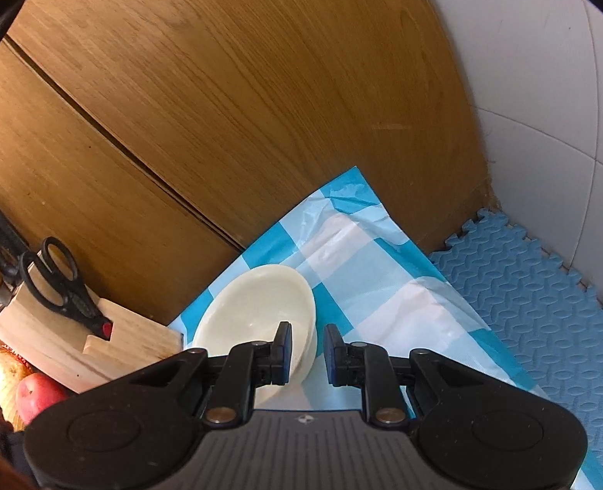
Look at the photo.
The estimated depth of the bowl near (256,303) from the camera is twenty-two centimetres.
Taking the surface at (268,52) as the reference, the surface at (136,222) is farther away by four centimetres.
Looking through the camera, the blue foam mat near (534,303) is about thirty-three centimetres away.
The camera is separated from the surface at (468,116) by thirty-three centimetres.
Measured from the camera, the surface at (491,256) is forty-three centimetres away.
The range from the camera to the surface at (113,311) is twenty-five centimetres.
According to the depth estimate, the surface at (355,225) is twenty-six centimetres from the camera.
